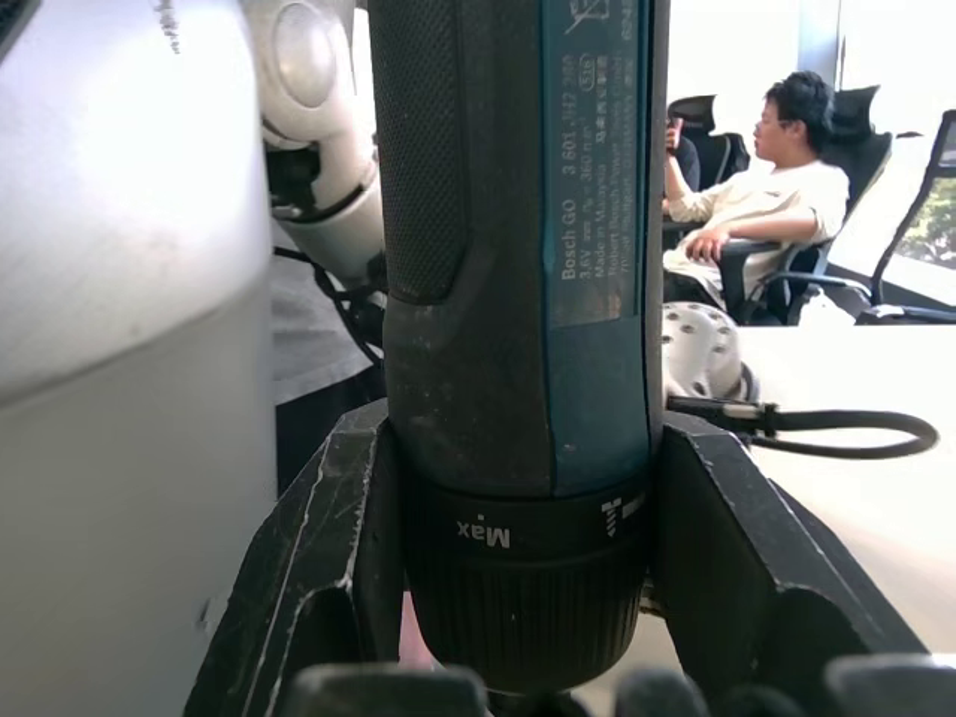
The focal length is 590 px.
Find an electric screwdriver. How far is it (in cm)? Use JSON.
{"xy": [519, 108], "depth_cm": 6.1}
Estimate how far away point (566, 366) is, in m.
0.069
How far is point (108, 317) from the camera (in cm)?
13.8
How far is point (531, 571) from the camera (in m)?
0.077
